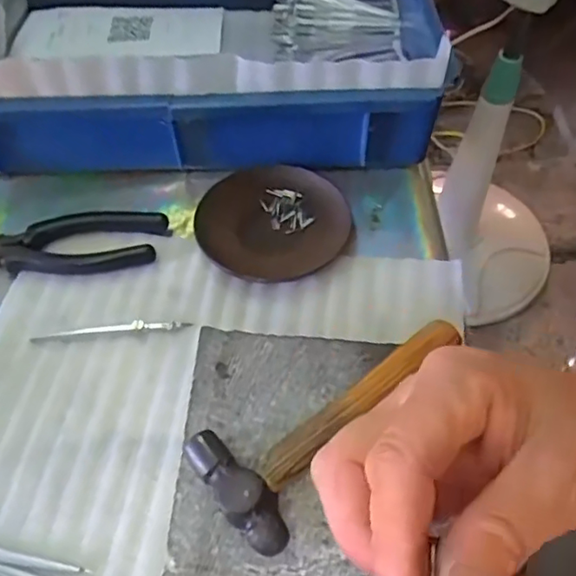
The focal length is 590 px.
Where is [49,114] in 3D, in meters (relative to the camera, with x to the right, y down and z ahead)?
(-0.177, -0.129, 0.435)

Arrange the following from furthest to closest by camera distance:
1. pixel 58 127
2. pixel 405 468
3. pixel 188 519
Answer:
1. pixel 58 127
2. pixel 188 519
3. pixel 405 468

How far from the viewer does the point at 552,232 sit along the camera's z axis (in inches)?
46.14

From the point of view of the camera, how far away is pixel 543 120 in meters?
1.48

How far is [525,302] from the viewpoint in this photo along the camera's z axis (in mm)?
1088

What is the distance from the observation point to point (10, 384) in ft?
1.25

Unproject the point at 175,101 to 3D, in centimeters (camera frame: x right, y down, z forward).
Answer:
(-8.3, -13.8, 43.1)

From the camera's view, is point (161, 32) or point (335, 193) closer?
point (335, 193)

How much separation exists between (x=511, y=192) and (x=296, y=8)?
31.36 inches

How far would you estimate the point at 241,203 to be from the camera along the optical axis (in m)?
0.46

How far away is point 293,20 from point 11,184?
1.075ft

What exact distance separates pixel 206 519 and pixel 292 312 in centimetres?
16.8

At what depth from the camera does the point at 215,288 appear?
417mm

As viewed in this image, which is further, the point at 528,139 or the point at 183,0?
the point at 528,139

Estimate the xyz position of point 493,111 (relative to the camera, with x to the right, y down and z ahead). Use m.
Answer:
(0.315, -0.271, 0.900)

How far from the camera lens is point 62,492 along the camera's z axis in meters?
0.34

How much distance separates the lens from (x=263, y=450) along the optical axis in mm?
295

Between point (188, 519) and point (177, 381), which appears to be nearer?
point (188, 519)

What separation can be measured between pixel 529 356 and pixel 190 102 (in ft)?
2.68

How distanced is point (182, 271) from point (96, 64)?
156 mm

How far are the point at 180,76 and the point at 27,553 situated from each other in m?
0.32

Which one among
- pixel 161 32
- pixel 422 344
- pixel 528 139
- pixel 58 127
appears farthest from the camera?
pixel 528 139

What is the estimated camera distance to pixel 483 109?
0.90 m
